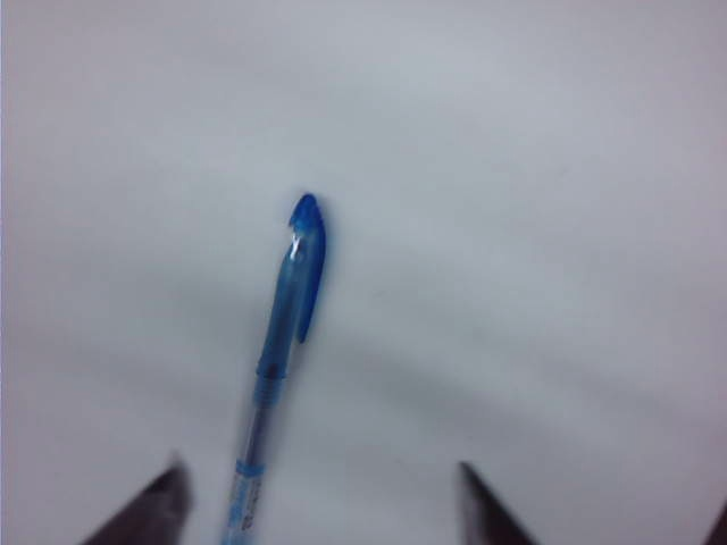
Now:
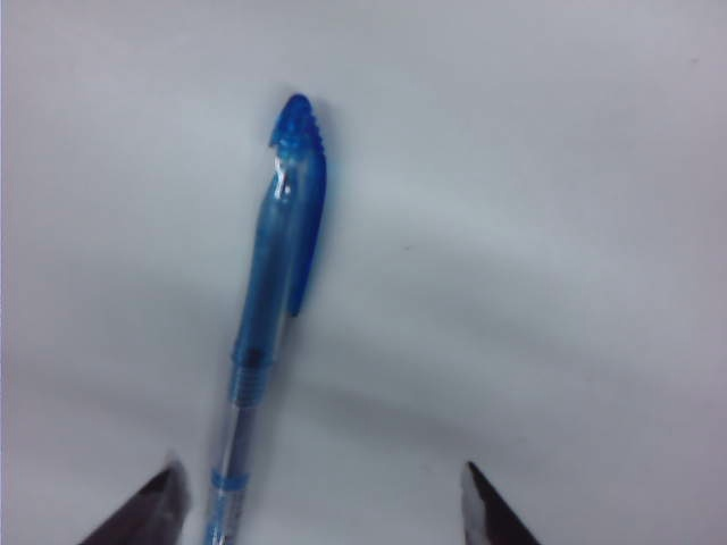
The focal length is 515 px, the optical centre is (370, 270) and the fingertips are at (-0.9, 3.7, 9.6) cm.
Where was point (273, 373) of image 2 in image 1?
[285, 383]
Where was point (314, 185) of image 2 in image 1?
[317, 250]
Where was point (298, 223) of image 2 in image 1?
[307, 274]
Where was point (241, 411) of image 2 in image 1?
[260, 412]
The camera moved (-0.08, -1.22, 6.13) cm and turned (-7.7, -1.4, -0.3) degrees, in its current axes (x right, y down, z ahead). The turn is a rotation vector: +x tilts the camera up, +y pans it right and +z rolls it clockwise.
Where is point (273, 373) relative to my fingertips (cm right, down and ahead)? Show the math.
In image 1: (285, 383)
Lens distortion: small
Corrected for the turn = (285, 383) rotated by (7.7, 1.4, 0.3) degrees = (299, 311)
Parallax in y = 311 - 373 = -62 px
Pixels from centre = 311 - 270 = 41 px
Depth = (focal length · move down - pixels from centre · move ahead) / parallax = (515 · (-1.22) - 41 · 6.13) / (-62) = (-628.3 - 251.33) / (-62) = -879.63 / (-62) = 14.2 cm
Right of the camera = (x - centre x) · depth / focal length = (273 - 370) · 14.2 / 515 = -2.7 cm
Down from the camera = (y - centre y) · depth / focal length = (373 - 270) · 14.2 / 515 = 2.8 cm
From the fingertips = (right, down, depth) - fingertips = (-2.7, 2.8, 14.2) - (-0.9, 3.7, 9.6) = (-1.8, -0.9, 4.6) cm
Between the fingers? no
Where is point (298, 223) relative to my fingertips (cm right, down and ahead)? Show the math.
In image 1: (307, 274)
Lens distortion: small
Corrected for the turn = (307, 274) rotated by (7.7, 1.4, 0.3) degrees = (319, 204)
Parallax in x = 319 - 298 = 21 px
Pixels from centre = 319 - 370 = -51 px
Depth = (focal length · move right - pixels from centre · move ahead) / parallax = (515 · (-0.08) - (-51) · 6.13) / 21 = (-41.2 - (-312.63)) / 21 = 271.43 / 21 = 12.9 cm
Right of the camera = (x - centre x) · depth / focal length = (298 - 370) · 12.9 / 515 = -1.8 cm
Down from the camera = (y - centre y) · depth / focal length = (223 - 270) · 12.9 / 515 = -1.2 cm
From the fingertips = (right, down, depth) - fingertips = (-1.8, -1.2, 12.9) - (-0.9, 3.7, 9.6) = (-0.9, -4.9, 3.3) cm
Between the fingers? no
